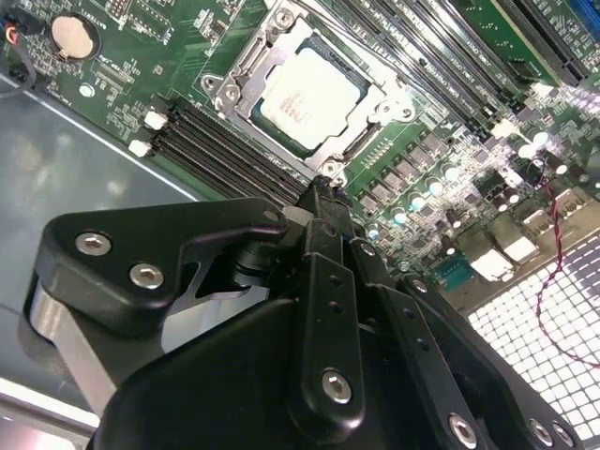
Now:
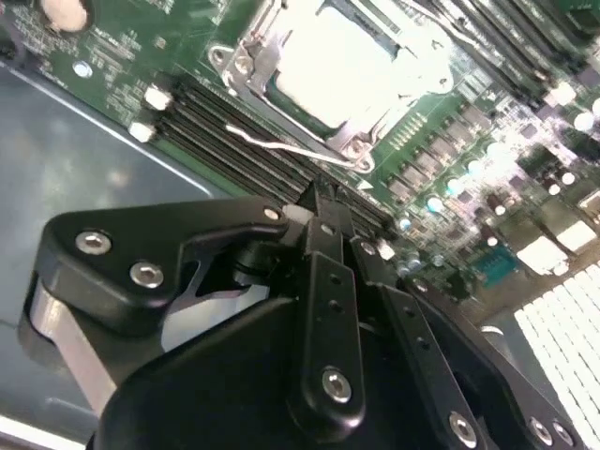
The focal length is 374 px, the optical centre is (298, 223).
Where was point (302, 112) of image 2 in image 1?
[283, 134]
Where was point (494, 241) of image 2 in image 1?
[452, 250]
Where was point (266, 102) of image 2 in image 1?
[252, 125]
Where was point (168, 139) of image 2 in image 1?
[163, 154]
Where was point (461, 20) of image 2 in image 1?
[421, 61]
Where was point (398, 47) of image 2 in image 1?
[367, 82]
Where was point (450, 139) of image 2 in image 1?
[413, 161]
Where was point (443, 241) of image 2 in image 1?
[409, 249]
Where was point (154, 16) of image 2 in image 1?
[153, 47]
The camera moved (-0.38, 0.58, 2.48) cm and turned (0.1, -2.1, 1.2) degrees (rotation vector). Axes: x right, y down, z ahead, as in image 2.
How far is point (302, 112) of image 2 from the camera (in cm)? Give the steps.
Match in image 1: (283, 134)
Lens distortion: small
With the camera's turn undone = (283, 134) rotated by (-0.1, 2.1, -1.2) degrees = (295, 135)
Shift in y = 135 - 112 = 23 px
Pixels from centre = 135 - 223 = -88 px
Depth = (focal length * move down - pixels from centre * move ahead) / shift = (374 * 0.58 - (-88) * 2.48) / 23 = (216.92 - (-218.24)) / 23 = 435.16 / 23 = 18.9 cm
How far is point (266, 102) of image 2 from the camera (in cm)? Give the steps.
Match in image 1: (252, 125)
Lens distortion: small
With the camera's turn undone = (252, 125) rotated by (-0.1, 2.1, -1.2) degrees = (264, 127)
Shift in y = 127 - 102 = 25 px
Pixels from centre = 127 - 223 = -96 px
Depth = (focal length * move down - pixels from centre * move ahead) / shift = (374 * 0.58 - (-96) * 2.48) / 25 = (216.92 - (-238.08)) / 25 = 455 / 25 = 18.2 cm
